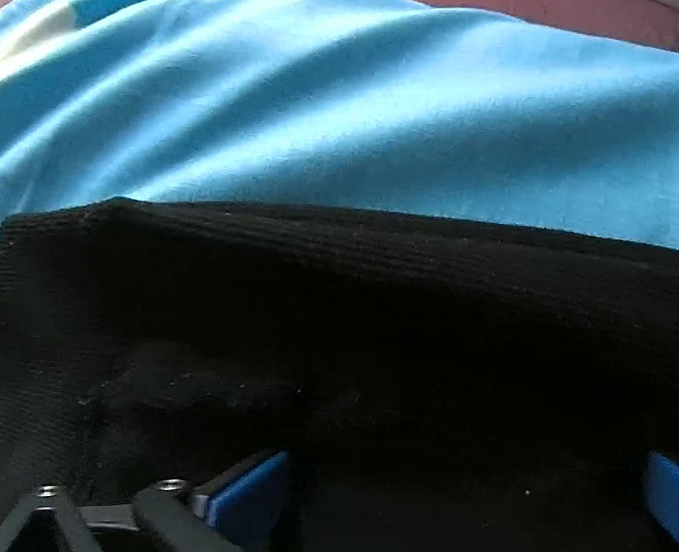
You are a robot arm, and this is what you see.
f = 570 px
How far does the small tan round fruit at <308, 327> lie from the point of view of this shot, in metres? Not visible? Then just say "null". null
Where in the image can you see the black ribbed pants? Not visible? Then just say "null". <448, 331>
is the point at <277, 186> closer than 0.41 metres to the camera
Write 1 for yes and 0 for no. 1
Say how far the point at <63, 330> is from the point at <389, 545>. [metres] 0.123 metres.
